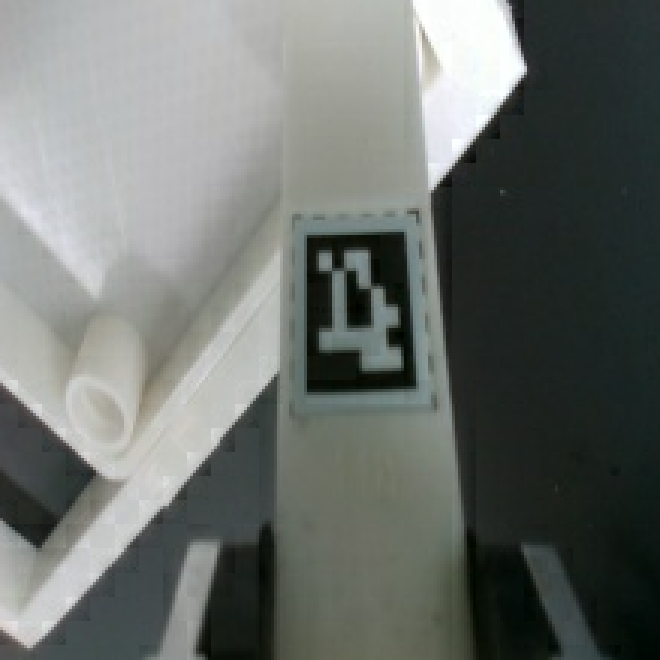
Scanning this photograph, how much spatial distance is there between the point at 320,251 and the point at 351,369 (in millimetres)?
15

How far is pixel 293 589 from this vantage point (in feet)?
0.253

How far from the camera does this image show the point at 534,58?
189mm

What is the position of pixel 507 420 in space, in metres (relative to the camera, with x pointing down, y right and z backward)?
(0.029, 0.103, -0.274)

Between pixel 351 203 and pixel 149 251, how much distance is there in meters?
0.169

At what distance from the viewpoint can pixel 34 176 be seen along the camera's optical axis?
0.220 metres

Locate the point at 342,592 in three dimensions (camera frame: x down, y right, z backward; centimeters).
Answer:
(2.4, 0.2, -7.7)

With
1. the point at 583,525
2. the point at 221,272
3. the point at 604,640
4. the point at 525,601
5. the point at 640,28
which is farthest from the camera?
the point at 604,640

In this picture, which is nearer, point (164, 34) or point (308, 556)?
point (308, 556)

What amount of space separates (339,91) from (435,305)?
3.4 centimetres

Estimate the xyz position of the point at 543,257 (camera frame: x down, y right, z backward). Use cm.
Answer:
(-1.9, 10.2, -22.7)

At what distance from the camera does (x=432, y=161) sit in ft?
0.571

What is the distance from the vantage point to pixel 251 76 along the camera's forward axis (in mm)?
194

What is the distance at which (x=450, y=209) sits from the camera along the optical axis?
219 mm

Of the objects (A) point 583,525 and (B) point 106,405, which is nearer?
(B) point 106,405

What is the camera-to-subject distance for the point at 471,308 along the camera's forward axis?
242mm

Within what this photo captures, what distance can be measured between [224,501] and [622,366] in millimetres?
242

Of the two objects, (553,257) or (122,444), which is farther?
(122,444)

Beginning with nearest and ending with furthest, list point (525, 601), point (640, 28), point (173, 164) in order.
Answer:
point (525, 601) < point (640, 28) < point (173, 164)

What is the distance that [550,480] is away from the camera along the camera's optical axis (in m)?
0.294

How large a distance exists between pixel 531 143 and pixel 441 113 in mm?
60

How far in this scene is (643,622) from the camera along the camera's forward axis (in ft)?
1.162

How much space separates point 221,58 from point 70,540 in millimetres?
225
